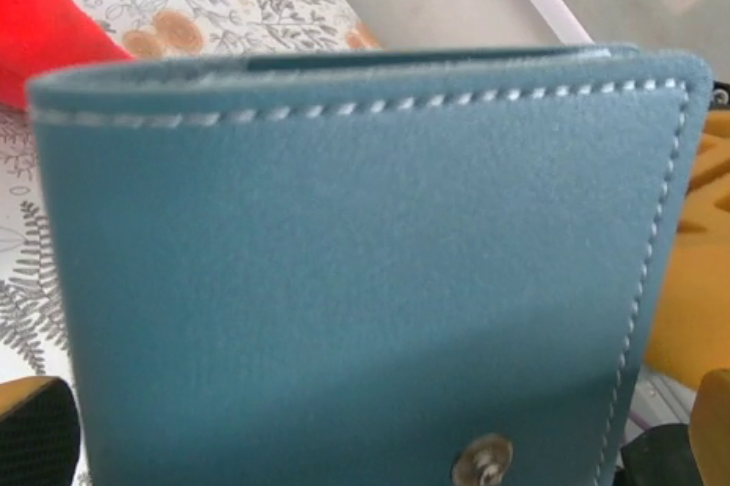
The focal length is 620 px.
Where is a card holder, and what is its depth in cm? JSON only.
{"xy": [364, 277], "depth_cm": 6.4}
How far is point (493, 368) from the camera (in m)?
0.07
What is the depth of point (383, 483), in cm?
7.6
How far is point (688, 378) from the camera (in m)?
0.10
